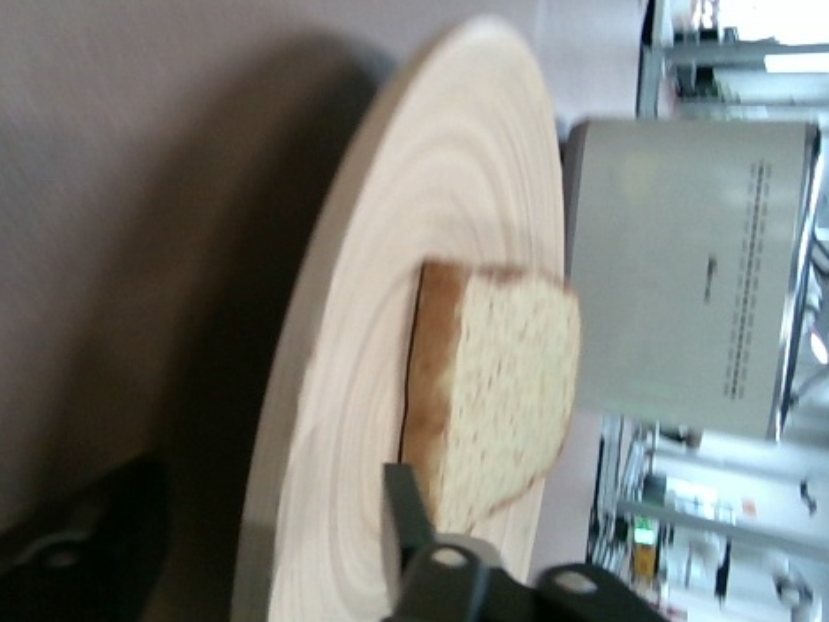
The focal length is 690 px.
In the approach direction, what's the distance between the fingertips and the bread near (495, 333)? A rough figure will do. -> 12 centimeters
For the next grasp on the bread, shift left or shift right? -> right
